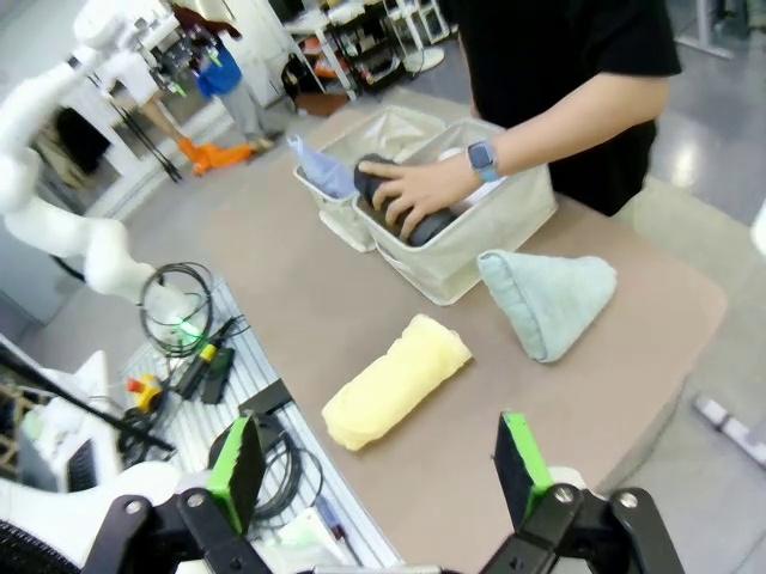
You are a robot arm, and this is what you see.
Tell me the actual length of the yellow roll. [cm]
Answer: ~22.3 centimeters.
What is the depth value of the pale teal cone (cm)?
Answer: ~50.0 centimeters.
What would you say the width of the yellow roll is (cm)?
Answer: ~8.7 centimeters.
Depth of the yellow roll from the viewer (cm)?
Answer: ~58.3 centimeters.
